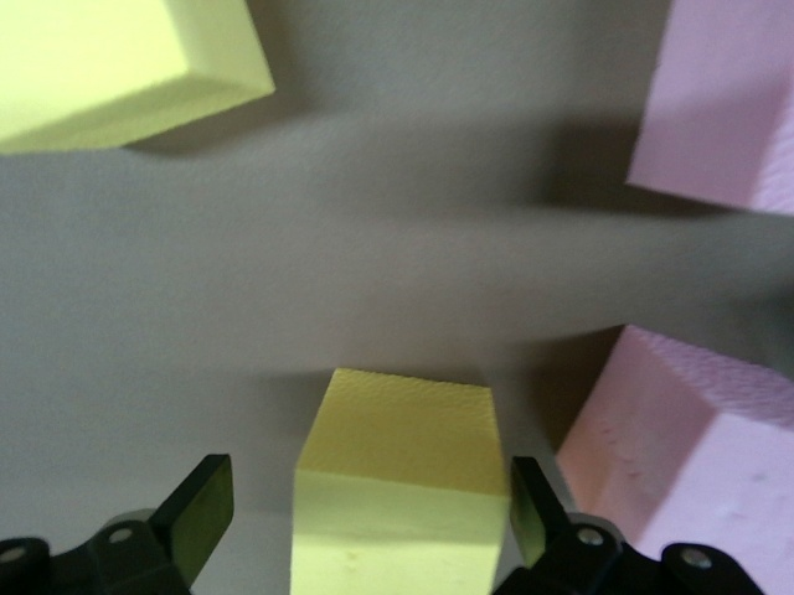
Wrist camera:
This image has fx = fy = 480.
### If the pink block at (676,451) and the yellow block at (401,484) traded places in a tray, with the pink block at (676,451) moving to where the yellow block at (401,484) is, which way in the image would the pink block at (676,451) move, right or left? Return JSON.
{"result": "left"}

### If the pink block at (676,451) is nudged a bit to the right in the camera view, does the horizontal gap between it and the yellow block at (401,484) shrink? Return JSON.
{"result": "no"}

